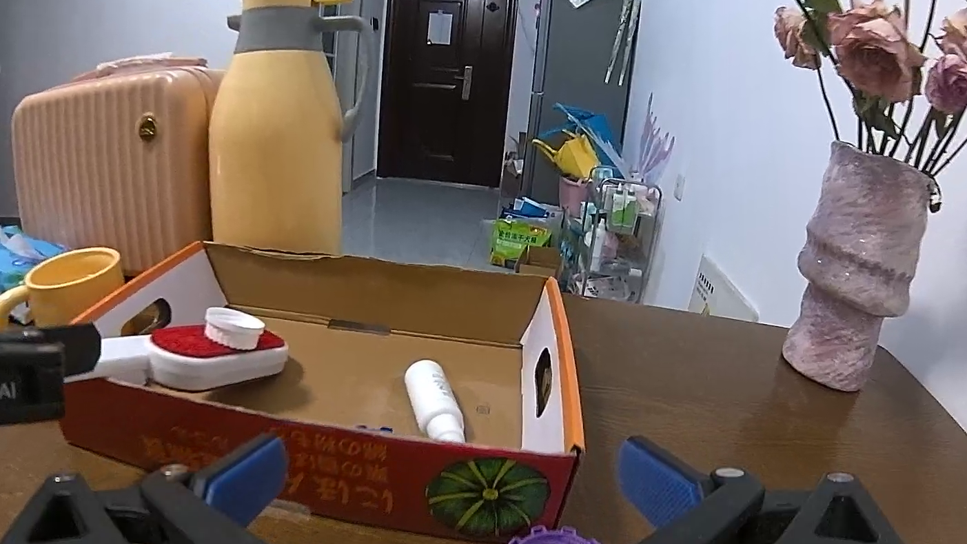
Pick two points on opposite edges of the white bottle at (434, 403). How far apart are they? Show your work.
Real size ≈ 2.8 cm
Endpoints: (413, 411), (454, 397)
Size in pixels = √((454 - 413)² + (411 - 397)²) = 43 px
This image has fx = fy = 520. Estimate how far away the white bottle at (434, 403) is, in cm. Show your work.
Distance = focal length · real size / size in pixels = 520 · 2.8 / 43 = 33.9 cm
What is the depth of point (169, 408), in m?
0.235
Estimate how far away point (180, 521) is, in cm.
6.7
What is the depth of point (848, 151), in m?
0.358
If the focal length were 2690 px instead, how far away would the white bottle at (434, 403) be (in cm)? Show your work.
Distance = focal length · real size / size in pixels = 2690 · 2.8 / 43 = 175.2 cm
